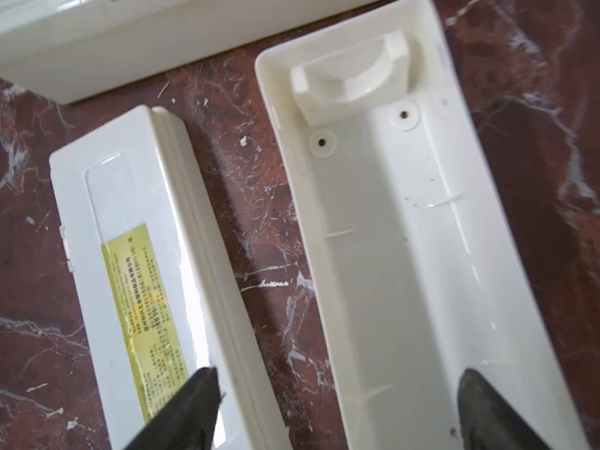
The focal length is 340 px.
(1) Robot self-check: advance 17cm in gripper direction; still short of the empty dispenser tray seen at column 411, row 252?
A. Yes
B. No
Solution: B.
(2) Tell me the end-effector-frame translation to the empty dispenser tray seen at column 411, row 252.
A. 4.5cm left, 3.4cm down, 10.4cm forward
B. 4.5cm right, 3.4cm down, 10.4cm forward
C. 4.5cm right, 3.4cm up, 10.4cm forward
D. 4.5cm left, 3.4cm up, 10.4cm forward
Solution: B.
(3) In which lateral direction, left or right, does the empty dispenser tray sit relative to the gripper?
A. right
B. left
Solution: A.
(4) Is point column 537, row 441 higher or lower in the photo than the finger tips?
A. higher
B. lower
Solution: B.
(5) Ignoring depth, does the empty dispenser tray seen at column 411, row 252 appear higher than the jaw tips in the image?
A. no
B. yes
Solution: B.
